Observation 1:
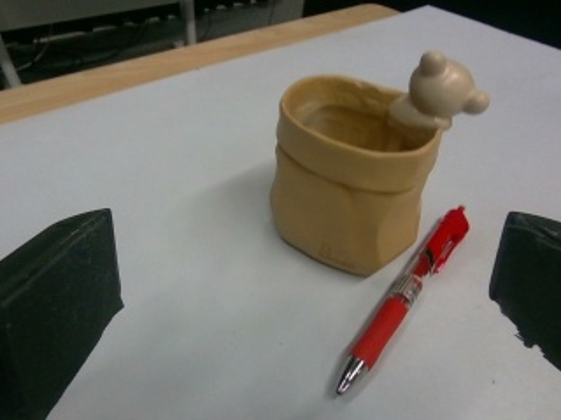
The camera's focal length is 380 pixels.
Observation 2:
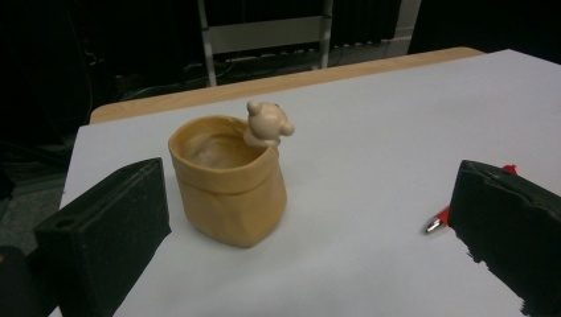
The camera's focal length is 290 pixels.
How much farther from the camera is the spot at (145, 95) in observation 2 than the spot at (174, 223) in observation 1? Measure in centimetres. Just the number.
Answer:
153.8
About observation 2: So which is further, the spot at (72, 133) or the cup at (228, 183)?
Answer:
spot at (72, 133)
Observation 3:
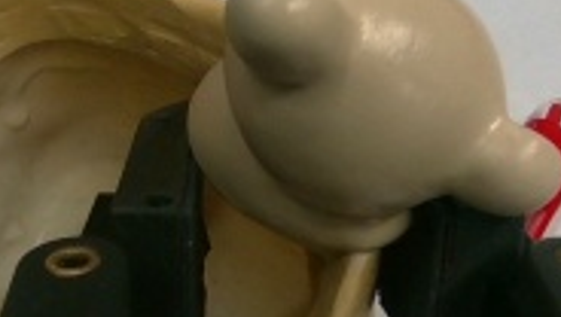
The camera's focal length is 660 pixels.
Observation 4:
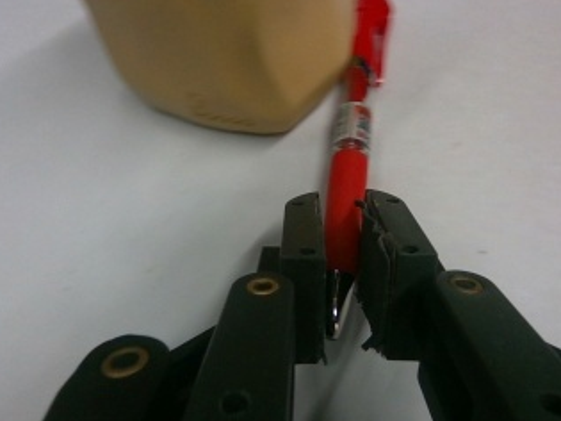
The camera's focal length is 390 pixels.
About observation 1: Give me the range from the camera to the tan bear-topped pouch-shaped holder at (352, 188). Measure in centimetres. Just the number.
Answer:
16.7
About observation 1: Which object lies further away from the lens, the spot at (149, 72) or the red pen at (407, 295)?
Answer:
spot at (149, 72)
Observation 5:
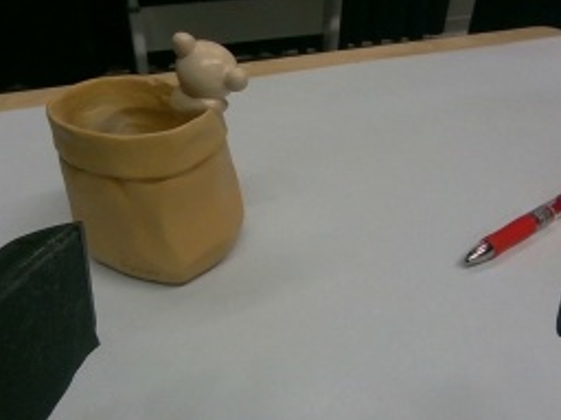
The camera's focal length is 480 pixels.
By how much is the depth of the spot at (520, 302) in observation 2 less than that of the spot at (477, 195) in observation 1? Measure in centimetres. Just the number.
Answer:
7.1
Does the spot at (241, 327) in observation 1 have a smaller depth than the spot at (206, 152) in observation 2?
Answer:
Yes.
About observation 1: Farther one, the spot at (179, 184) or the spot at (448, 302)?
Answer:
spot at (179, 184)
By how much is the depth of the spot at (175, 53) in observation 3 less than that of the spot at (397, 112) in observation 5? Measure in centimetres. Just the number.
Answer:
30.6
